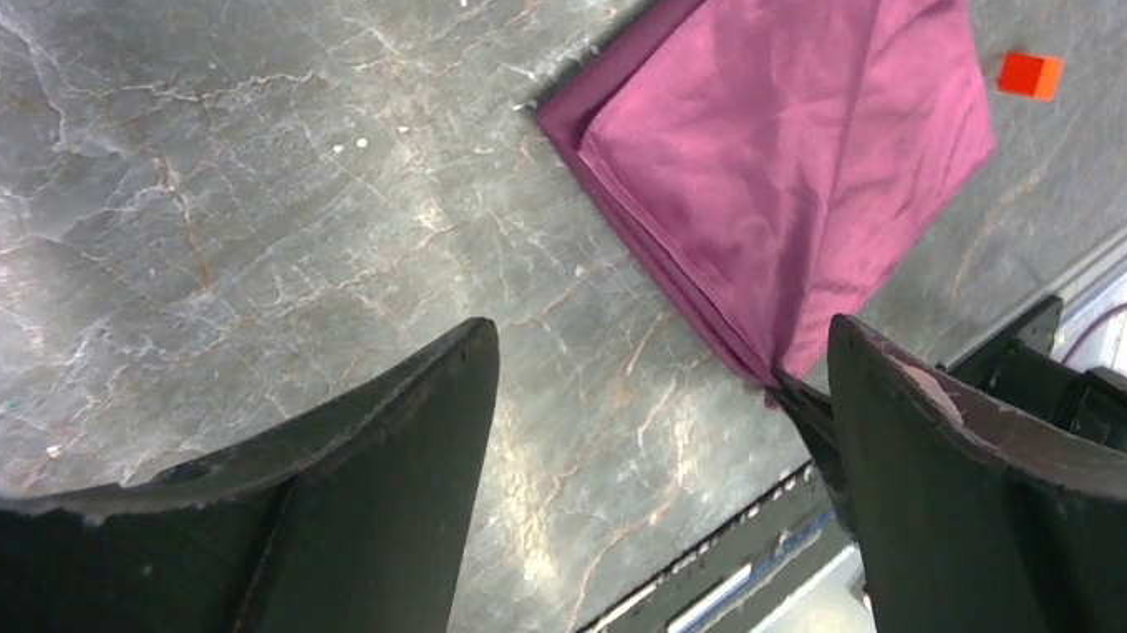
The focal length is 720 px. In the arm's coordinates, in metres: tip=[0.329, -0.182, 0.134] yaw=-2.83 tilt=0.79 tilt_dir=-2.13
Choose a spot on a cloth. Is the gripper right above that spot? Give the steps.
Cloth: at (771, 131)
Where the gripper would land: (429, 174)
Gap right in the image ~ 0.165 m
Gap up in the image ~ -0.013 m, after correcting for the viewing angle (in raw pixels, the point is above the landing spot)
Image right, in the arm's axes = (cos(yaw), sin(yaw)) = (cos(-2.83), sin(-2.83)) = (-0.952, -0.307)
Image up, in the arm's axes = (-sin(yaw), cos(yaw)) = (0.307, -0.952)
Move = gap right * image right + gap up * image up = 0.165 * (-0.952, -0.307) + (-0.013) * (0.307, -0.952) = (-0.161, -0.038) m
Target = tip + move = (0.329, -0.182) + (-0.161, -0.038) = (0.168, -0.220) m
Length of the move = sqrt((-0.161)**2 + (-0.038)**2) = 0.165 m
Lined up (within 0.02 m)? 0.165 >= 0.02, so no
